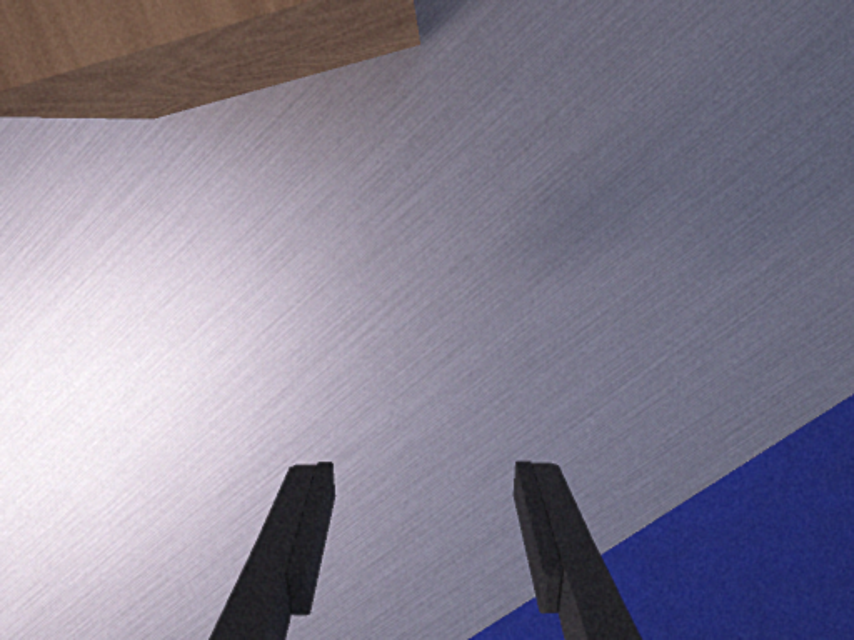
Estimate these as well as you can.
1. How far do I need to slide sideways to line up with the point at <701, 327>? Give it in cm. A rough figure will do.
Right 6 centimetres.
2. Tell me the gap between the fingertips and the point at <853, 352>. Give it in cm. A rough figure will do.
11 centimetres.
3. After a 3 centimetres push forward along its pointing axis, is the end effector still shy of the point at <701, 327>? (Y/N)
Y.
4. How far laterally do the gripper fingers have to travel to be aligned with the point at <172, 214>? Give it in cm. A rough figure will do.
Left 5 centimetres.
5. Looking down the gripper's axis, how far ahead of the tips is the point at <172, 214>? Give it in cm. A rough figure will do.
5 centimetres.
